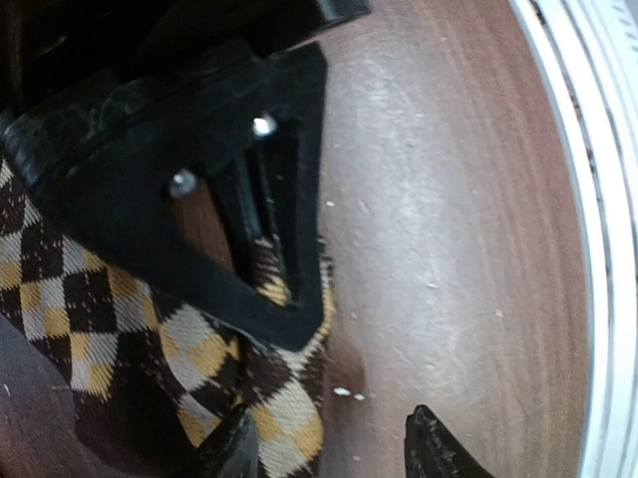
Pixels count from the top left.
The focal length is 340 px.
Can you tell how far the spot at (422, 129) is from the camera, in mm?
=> Close to 120 mm.
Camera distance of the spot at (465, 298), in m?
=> About 0.121 m.
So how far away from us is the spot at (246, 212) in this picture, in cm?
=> 9.6 cm.
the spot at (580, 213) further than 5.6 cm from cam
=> yes
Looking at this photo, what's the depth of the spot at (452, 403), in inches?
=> I'd estimate 4.8 in.
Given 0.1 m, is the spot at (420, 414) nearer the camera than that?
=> yes
